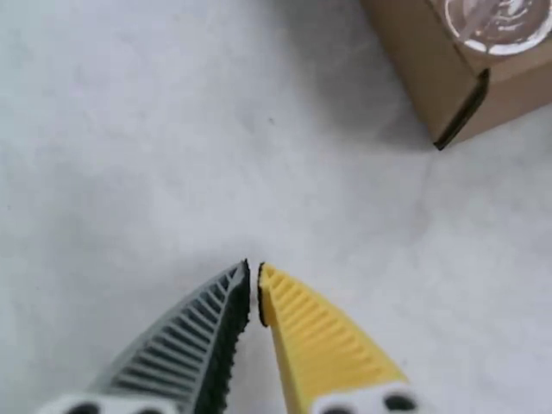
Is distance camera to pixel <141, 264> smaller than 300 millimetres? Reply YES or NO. YES.
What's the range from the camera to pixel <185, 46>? 157 millimetres.
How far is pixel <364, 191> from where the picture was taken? 137 millimetres.
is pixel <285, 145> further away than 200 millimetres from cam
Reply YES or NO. NO.
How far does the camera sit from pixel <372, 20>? 144 millimetres.
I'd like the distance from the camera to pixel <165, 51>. 158 millimetres.
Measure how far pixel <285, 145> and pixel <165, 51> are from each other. 64 millimetres.
